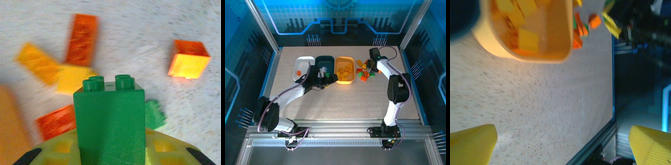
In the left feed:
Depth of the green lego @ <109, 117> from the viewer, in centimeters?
Estimated at 6.2 cm.

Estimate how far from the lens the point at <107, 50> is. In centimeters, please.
Its depth is about 17.7 cm.

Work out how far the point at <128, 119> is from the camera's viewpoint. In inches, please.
I'd estimate 2.4 in.

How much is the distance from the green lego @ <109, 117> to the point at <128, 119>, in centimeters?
About 0.9 cm apart.

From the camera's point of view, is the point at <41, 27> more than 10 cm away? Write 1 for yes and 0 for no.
1

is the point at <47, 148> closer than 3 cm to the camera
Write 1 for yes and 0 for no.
0

